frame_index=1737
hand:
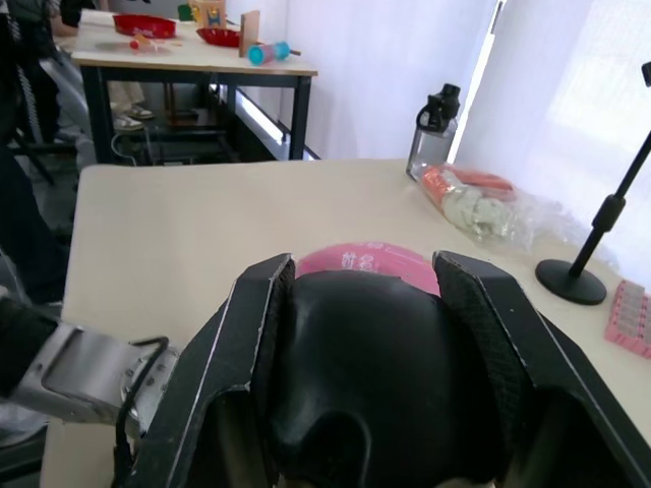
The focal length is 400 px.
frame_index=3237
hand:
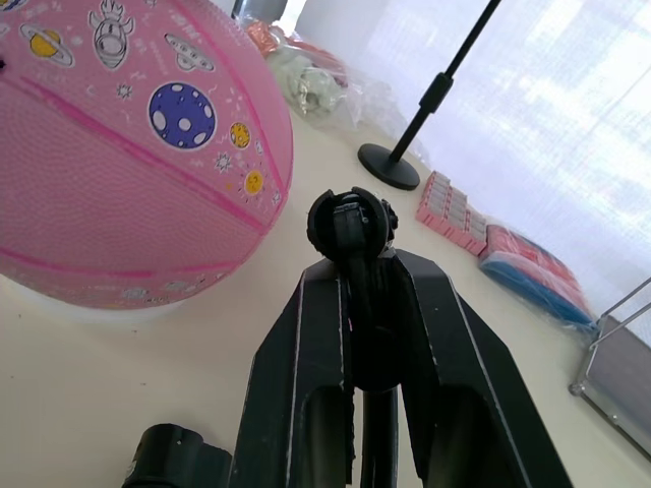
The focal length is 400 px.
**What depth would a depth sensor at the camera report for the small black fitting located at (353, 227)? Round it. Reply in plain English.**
8 cm.

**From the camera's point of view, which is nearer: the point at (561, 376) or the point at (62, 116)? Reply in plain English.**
It's the point at (62, 116).

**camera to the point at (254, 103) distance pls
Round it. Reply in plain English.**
Depth: 18 cm.

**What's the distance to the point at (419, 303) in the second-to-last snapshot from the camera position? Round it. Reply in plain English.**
Around 8 cm.

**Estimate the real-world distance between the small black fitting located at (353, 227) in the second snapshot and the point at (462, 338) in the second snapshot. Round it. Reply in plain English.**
Somewhere around 3 cm.

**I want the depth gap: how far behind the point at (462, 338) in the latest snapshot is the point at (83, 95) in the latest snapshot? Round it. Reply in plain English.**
The point at (83, 95) in the latest snapshot is 7 cm farther back.

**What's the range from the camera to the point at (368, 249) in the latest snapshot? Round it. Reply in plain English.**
Maybe 9 cm.

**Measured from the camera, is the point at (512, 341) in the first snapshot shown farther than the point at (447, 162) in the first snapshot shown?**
no

